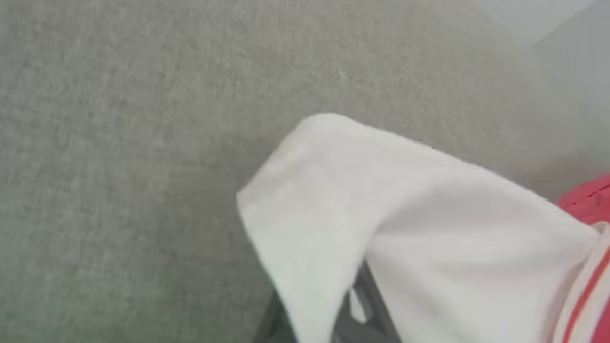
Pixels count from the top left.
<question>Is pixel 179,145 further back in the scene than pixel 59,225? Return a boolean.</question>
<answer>True</answer>
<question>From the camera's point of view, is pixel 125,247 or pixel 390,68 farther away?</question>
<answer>Pixel 390,68</answer>
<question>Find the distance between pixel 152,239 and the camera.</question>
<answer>About 13 centimeters</answer>
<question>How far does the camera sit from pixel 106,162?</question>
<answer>About 14 centimeters</answer>
